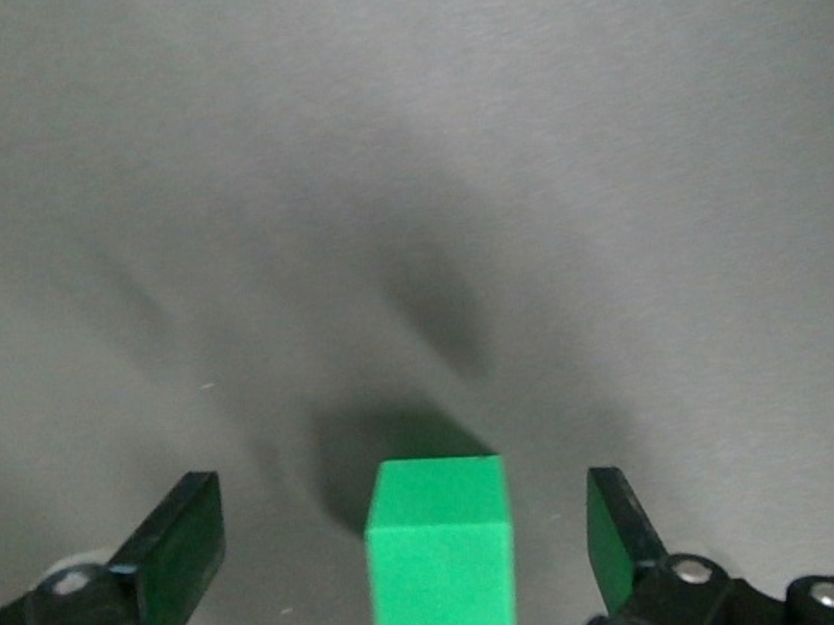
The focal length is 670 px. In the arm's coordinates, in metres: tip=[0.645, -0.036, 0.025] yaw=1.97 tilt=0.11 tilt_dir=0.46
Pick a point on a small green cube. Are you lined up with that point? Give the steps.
Small green cube: pixel (440, 552)
Spot straight below the gripper: (407, 516)
Error right in the picture ≈ 0.008 m
Error up in the picture ≈ -0.004 m
Picture right, in the arm's axes = (cos(yaw), sin(yaw)) = (cos(1.97), sin(1.97)) = (-0.389, 0.921)
Picture up, in the arm's axes = (-sin(yaw), cos(yaw)) = (-0.921, -0.389)
Move = error right * picture right + error up * picture up = 0.008 * (-0.389, 0.921) + (-0.004) * (-0.921, -0.389) = (0.001, 0.009) m
New position = tip + move = (0.645, -0.036) + (0.001, 0.009) = (0.646, -0.027) m
Distance to move = sqrt(0.001^2 + 0.009^2) = 0.009 m
Lined up (within 0.02 m)? 0.009 < 0.02, so yes
